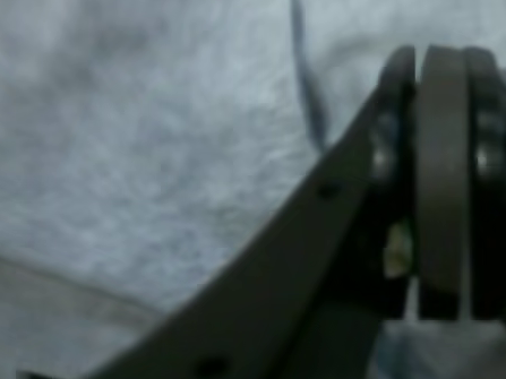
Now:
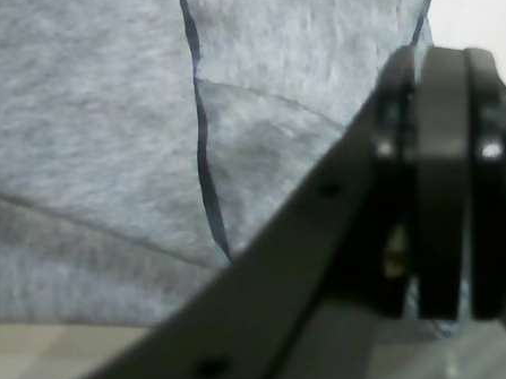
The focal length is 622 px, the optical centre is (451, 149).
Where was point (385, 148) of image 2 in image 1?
on the gripper
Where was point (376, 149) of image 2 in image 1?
on the gripper
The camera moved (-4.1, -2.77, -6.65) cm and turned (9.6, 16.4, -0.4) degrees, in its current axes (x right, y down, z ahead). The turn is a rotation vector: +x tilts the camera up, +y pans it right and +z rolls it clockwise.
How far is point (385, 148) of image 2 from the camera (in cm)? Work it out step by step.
In image 1: it moves with the camera, so can't triangulate
Depth by eye ≈ 9.2 cm
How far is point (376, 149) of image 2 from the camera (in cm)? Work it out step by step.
In image 1: it moves with the camera, so can't triangulate
Depth by eye ≈ 9.2 cm
